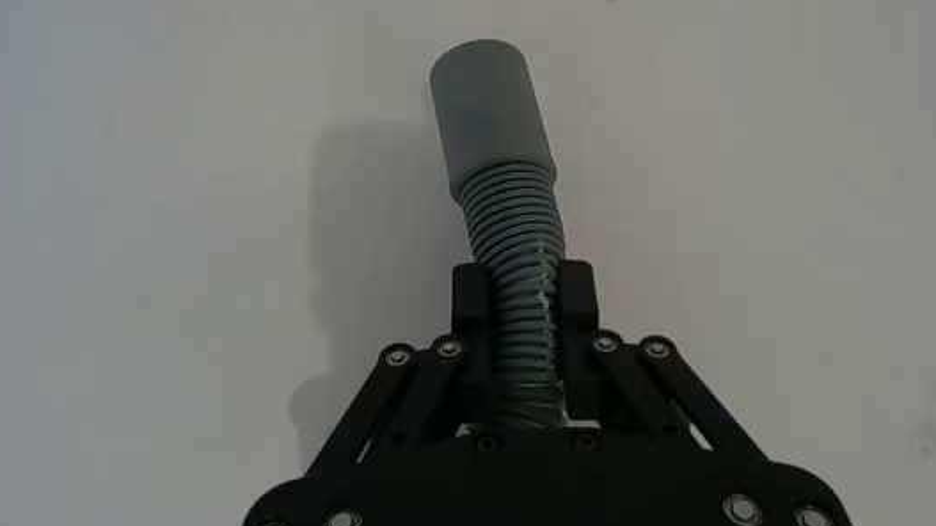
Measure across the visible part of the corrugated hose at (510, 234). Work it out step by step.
Actual size ≈ 2.4 cm
Endpoints: (469, 242), (562, 226)
Apparent size = sqrt((562 - 469)^2 + (242 - 226)^2) = 94 px
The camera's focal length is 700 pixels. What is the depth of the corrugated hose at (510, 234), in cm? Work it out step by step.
Distance from the camera = focal length * actual size / apparent size = 700 * 2.4 / 94 = 17.9 cm
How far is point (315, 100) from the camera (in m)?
0.211
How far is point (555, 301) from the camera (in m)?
0.166
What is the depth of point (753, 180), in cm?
20.4
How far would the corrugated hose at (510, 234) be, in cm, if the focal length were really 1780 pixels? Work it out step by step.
Distance from the camera = focal length * actual size / apparent size = 1780 * 2.4 / 94 = 45.4 cm
